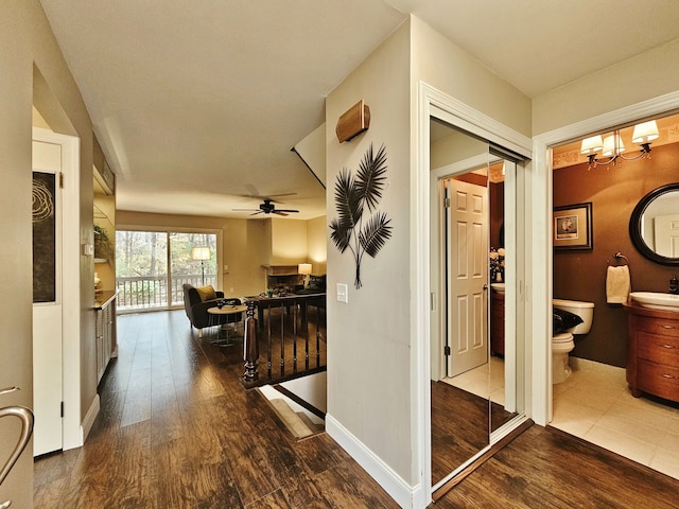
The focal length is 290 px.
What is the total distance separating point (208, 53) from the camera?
1719mm

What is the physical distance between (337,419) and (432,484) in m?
0.71

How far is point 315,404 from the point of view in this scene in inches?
143

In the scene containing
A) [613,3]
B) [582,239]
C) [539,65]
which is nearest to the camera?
[613,3]

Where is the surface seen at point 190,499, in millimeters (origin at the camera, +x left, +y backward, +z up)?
(822, -1590, -1354)

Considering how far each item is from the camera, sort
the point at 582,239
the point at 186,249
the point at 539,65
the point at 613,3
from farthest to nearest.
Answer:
the point at 186,249
the point at 582,239
the point at 539,65
the point at 613,3

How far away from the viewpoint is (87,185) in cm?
231

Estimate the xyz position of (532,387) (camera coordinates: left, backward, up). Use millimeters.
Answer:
(-1512, -2264, -1045)

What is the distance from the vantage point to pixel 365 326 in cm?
178

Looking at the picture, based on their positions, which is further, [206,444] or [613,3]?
[206,444]

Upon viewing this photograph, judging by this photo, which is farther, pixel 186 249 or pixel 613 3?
pixel 186 249

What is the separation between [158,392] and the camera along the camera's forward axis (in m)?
2.90

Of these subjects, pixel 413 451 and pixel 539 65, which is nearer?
pixel 413 451

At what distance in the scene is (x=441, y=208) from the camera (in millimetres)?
1822

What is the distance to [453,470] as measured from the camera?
174cm

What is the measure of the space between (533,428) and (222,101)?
3.46 meters

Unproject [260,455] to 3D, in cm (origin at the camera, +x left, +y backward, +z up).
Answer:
(53, -194, -136)

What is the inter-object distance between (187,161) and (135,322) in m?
4.24

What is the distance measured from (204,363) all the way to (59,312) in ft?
6.64

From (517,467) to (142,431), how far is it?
2678mm

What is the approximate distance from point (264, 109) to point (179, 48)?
766mm

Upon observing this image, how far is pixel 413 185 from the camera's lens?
1460mm

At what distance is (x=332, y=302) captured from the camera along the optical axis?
2.10m
